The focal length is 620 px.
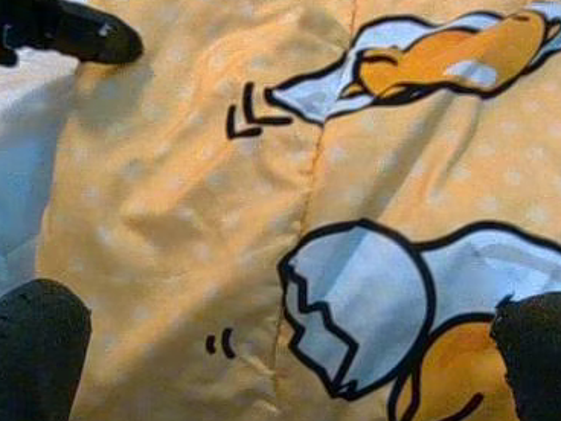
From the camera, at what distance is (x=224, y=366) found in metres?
0.365

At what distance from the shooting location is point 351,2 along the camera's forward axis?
48.1 cm

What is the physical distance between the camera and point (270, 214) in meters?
0.350

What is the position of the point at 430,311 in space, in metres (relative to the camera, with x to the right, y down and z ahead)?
(0.083, 0.057, 0.342)

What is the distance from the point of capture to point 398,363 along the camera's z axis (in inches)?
13.76

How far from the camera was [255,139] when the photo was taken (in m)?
0.360

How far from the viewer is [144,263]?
1.191 ft

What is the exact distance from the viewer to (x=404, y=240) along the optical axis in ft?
1.127

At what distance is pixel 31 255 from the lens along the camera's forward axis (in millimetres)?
396

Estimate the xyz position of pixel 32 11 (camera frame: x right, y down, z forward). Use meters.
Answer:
(-0.132, -0.105, 0.327)

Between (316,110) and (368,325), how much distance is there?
13.2 cm

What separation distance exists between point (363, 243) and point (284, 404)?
11.4 cm

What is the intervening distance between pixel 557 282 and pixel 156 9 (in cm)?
29.6

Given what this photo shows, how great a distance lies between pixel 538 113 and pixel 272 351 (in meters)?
0.220

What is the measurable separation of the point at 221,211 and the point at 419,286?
120 mm

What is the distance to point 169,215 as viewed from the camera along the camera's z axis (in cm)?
36.2

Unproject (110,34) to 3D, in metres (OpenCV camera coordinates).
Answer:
(-0.103, -0.105, 0.373)

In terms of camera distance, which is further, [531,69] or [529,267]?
[531,69]

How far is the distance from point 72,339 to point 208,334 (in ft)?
0.893
